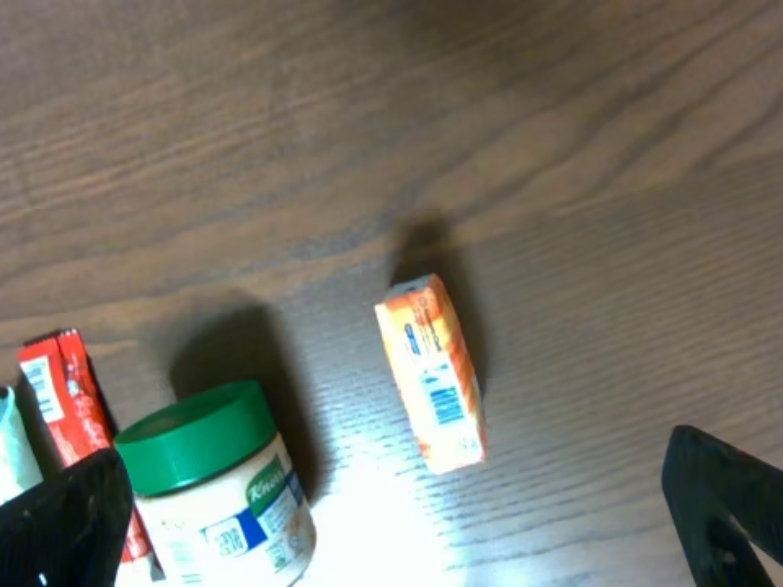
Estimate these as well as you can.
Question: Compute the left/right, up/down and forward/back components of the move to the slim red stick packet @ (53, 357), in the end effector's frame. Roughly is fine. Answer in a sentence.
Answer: In the end effector's own frame, reaching the slim red stick packet @ (53, 357) takes a move of 17cm left, 7cm down and 16cm forward.

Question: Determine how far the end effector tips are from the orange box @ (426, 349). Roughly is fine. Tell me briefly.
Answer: Straight-line range from the fingertips to the orange box @ (426, 349): 11cm.

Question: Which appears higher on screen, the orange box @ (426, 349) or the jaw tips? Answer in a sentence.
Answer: The orange box @ (426, 349) is higher in the image.

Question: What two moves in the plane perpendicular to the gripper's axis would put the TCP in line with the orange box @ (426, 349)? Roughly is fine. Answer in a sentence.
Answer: In the gripper's frame, pointing the fingers straight at the orange box @ (426, 349) calls for a shift of 2cm right and 4cm down.

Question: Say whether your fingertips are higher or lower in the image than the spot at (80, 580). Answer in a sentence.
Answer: The fingertips are higher in the image.

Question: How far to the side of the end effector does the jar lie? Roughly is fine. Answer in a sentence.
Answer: The arm's lateral step to align the jaws with the jar is 7cm left.

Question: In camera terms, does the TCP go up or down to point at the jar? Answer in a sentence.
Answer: In the wrist camera frame, the gripper points at the jar by going down.

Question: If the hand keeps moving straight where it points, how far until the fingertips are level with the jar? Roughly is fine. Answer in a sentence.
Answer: The gripper's remaining advance to be level with the jar is 8cm.

